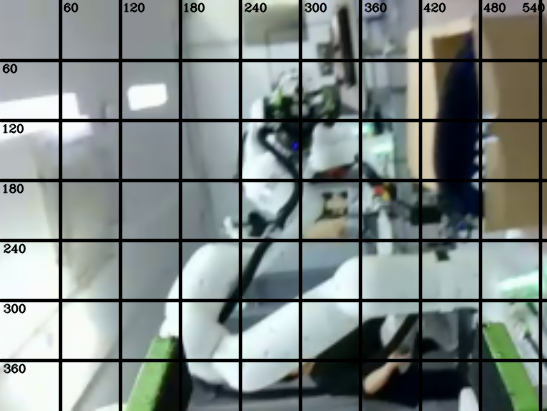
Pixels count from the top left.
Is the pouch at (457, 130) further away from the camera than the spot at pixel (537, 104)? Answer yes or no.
yes
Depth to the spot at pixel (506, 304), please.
33.5 inches
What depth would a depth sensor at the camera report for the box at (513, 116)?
19.7 inches
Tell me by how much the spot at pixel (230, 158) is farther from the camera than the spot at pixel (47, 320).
140.5 inches
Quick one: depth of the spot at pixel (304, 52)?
228.9 inches
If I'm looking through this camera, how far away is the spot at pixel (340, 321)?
35.1 inches
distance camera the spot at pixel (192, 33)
227.2 inches
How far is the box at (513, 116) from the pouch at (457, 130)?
6.4 inches
